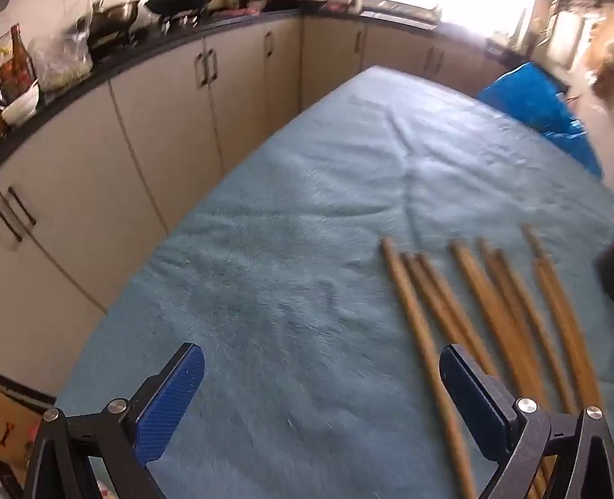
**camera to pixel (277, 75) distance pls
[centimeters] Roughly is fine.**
126 cm

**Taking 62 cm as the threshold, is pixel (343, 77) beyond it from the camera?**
yes

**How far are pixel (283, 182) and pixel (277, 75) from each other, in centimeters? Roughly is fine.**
137 cm

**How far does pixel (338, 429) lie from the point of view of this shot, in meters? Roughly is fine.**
0.11 m

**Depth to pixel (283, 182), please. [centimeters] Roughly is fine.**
21 cm

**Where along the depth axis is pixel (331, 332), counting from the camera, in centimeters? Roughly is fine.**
14 cm

